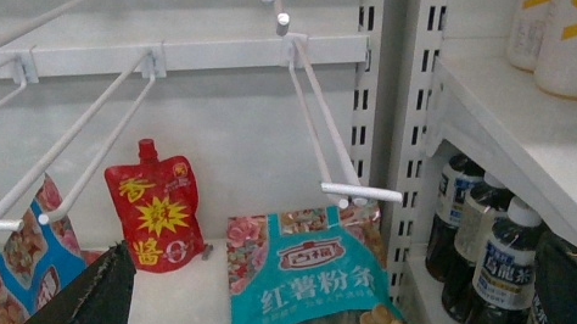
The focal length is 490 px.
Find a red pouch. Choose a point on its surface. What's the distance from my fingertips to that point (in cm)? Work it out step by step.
Where the fingertips would meet: at (329, 267), depth ≈ 10.0 cm
Red pouch: at (152, 191), depth ≈ 55.3 cm
Ahead = object depth − fingertip depth = 55.3 − 10.0 = 45.3 cm
Right of the fingertips ≈ -16.1 cm
Down from the fingertips ≈ 1.8 cm
Total distance = √(ahead² + right² + down²) = √(45.3² + (-16.1)² + 1.8²) = 48.1 cm
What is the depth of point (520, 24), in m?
0.49
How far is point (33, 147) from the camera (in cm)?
56.1
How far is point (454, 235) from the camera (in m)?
0.60
